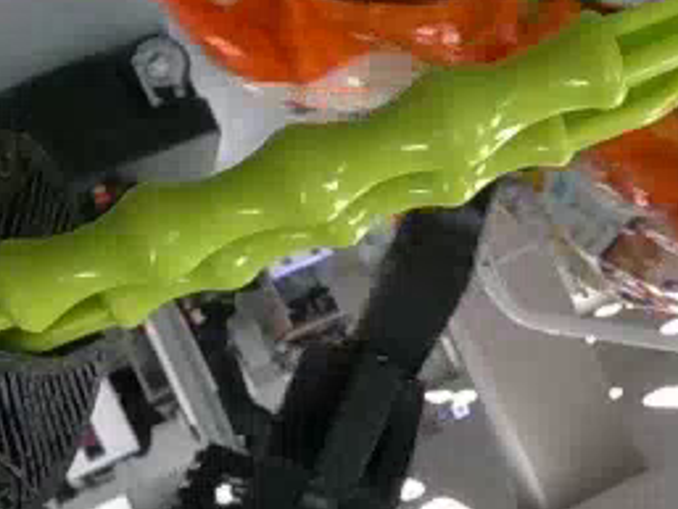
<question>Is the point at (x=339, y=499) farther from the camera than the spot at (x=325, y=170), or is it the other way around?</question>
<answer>point at (x=339, y=499)</answer>
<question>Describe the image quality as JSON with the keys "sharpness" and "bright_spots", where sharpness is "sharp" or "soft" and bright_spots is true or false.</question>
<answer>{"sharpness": "soft", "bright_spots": true}</answer>
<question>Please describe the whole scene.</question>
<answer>A shiny, wavy lime-green plastic object stretches across the view, with black mechanical parts near it. Orange and clear plastic packaging shows along the top and right. The background is a tilted, blurry indoor space with bright lights and grey and white surfaces.</answer>
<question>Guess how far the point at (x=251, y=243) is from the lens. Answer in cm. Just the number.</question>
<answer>15</answer>
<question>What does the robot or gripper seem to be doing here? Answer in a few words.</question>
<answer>Handling a green plastic item</answer>
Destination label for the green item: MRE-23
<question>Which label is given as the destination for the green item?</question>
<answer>The green item should go to the place labelled MRE-23.</answer>
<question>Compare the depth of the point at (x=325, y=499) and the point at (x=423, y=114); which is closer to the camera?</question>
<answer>point at (x=423, y=114)</answer>
